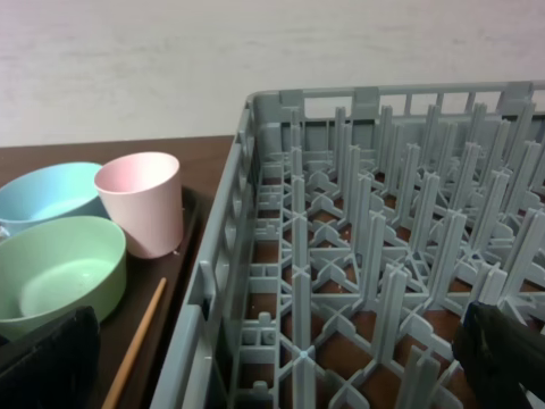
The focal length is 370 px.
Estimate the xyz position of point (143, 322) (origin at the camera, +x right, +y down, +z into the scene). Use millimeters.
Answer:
(-101, 92, 288)

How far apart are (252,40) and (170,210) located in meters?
0.321

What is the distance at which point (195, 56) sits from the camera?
0.547 metres

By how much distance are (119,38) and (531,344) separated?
60.1cm

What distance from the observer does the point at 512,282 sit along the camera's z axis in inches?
10.60

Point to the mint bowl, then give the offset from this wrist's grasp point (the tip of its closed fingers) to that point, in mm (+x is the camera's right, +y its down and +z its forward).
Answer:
(42,278), offset (-207, 33, 235)

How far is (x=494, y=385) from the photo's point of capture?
8.3 cm

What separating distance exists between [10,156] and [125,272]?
16.95 inches

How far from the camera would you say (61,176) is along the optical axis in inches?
16.89

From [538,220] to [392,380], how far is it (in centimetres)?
14.2

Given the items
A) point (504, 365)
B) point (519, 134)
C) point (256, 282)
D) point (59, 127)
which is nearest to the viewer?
point (504, 365)

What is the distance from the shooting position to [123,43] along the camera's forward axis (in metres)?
0.538

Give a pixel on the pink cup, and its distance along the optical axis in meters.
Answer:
[143,203], 0.309 meters

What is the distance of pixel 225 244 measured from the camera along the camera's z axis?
244mm

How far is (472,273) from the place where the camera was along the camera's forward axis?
0.296 m

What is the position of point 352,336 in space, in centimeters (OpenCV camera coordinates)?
(5.7, 9.4, 26.2)

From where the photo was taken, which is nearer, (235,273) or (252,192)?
(235,273)

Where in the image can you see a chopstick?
(136, 341)

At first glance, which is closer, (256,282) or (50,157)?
(256,282)

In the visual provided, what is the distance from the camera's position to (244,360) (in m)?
0.252
